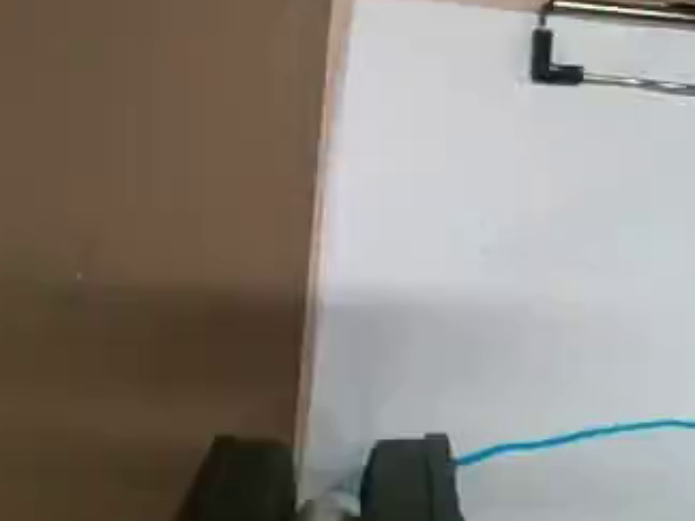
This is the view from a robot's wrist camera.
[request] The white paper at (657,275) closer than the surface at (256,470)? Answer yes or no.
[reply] No.
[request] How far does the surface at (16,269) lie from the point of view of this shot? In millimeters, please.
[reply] The camera is 264 millimeters from the surface at (16,269).
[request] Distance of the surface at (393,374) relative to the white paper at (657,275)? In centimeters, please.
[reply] Close to 9.0 centimeters.
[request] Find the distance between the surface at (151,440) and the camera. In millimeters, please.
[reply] Its depth is about 269 millimeters.
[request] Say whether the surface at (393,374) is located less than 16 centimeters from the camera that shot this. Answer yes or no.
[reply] No.
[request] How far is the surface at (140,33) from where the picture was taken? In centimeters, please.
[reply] Close to 25.7 centimeters.
